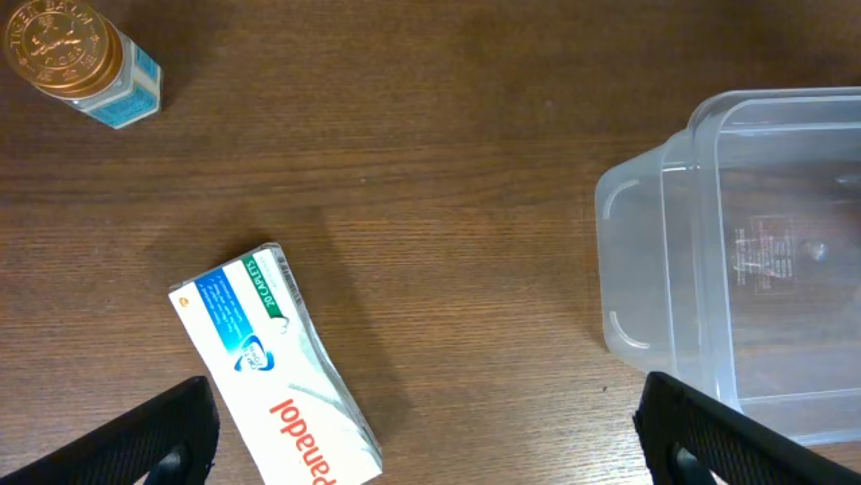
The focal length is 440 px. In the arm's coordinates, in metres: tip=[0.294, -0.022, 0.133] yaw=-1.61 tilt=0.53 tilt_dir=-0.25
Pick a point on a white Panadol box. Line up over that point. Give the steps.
White Panadol box: at (240, 307)
Spot straight below the gripper: (398, 322)
Offset right in the image ≈ -0.071 m
Offset up in the image ≈ 0.010 m
Image right, in the arm's axes = (cos(yaw), sin(yaw)) = (cos(-1.61), sin(-1.61)) = (-0.039, -0.999)
Image up, in the arm's axes = (-sin(yaw), cos(yaw)) = (0.999, -0.039)
Move = offset right × image right + offset up × image up = -0.071 × (-0.039, -0.999) + 0.010 × (0.999, -0.039) = (0.013, 0.071) m
Target = tip + move = (0.294, -0.022) + (0.013, 0.071) = (0.307, 0.049) m
Length of the move = √(0.013² + 0.071²) = 0.072 m
Lined up before moving (within 0.02 m)? 0.072 ≥ 0.02, so no
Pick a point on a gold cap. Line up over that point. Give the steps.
Gold cap: at (61, 39)
Spot straight below the gripper: (398, 322)
Offset right in the image ≈ -0.139 m
Offset up in the image ≈ 0.118 m
Image right, in the arm's axes = (cos(yaw), sin(yaw)) = (cos(-1.61), sin(-1.61)) = (-0.039, -0.999)
Image up, in the arm's axes = (-sin(yaw), cos(yaw)) = (0.999, -0.039)
Move = offset right × image right + offset up × image up = -0.139 × (-0.039, -0.999) + 0.118 × (0.999, -0.039) = (0.123, 0.134) m
Target = tip + move = (0.294, -0.022) + (0.123, 0.134) = (0.417, 0.112) m
Length of the move = √(0.123² + 0.134²) = 0.182 m
Lined up before moving (within 0.02 m)? 0.182 ≥ 0.02, so no
